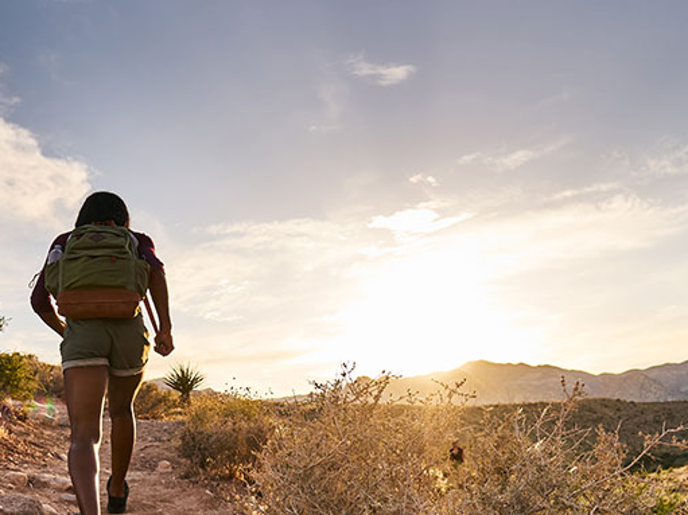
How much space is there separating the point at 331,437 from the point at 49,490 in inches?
141

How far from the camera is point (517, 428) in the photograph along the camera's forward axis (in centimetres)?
305

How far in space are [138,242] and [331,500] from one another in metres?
2.26

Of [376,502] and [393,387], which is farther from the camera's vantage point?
[393,387]

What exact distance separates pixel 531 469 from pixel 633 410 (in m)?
58.5

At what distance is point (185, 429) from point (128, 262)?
5.23 m

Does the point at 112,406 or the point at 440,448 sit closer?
the point at 440,448

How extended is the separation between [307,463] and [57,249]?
2171mm

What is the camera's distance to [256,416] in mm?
8242

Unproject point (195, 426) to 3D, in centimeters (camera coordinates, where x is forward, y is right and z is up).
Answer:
(811, -187, -210)

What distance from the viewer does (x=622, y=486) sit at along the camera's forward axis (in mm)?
2925

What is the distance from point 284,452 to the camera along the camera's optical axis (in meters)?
3.44

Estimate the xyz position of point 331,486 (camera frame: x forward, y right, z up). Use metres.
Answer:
(3.10, -0.08, -1.06)

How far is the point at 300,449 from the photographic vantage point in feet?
10.7

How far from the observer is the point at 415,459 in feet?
10.8

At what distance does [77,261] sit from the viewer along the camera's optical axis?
399 cm

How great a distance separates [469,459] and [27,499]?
2.62m

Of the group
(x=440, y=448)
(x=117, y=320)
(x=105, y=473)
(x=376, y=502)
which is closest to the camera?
(x=376, y=502)

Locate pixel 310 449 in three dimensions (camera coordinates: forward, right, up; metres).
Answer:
(3.28, -0.19, -0.95)

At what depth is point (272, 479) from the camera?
3.30 meters

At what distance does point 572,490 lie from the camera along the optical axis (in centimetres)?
282

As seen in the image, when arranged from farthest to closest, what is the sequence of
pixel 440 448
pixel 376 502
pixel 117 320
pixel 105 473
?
pixel 105 473
pixel 117 320
pixel 440 448
pixel 376 502
